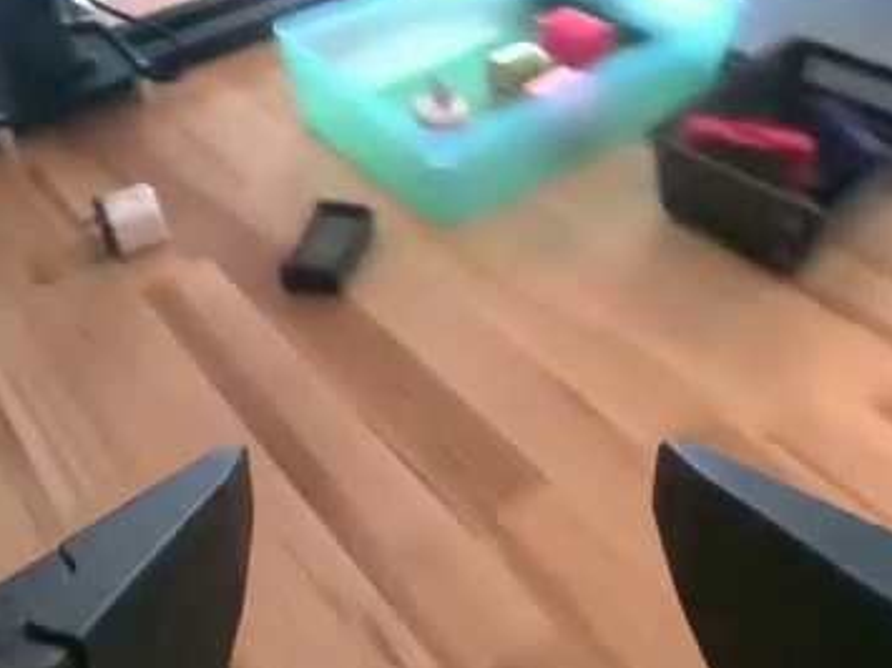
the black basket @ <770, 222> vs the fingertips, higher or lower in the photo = higher
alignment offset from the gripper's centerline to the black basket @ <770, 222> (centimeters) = right: 18.0, down: 3.4
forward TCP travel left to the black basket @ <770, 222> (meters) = 0.308
